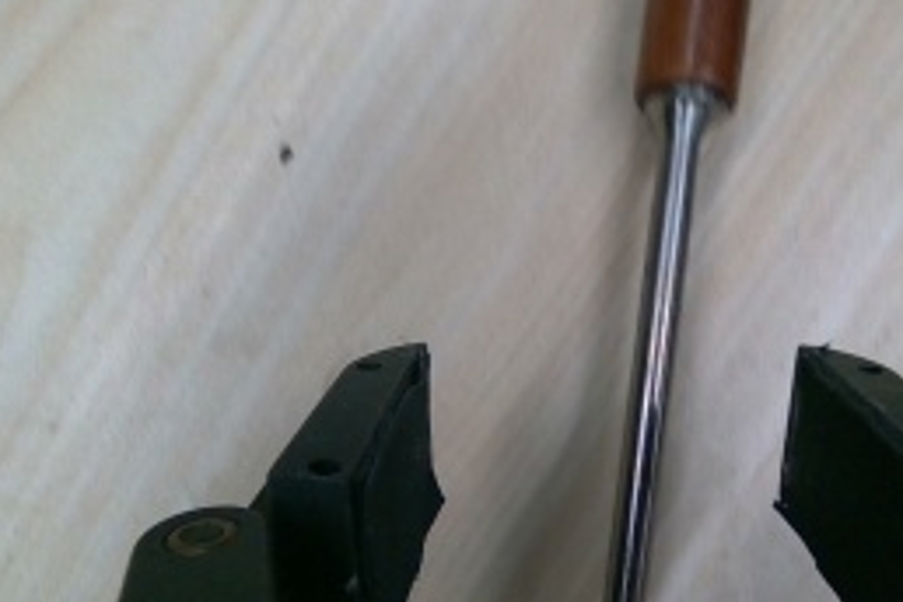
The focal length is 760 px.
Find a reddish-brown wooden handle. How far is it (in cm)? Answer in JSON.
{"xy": [694, 40], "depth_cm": 12.2}
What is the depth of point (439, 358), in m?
0.14
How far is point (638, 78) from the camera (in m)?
0.13
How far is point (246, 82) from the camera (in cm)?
13.3
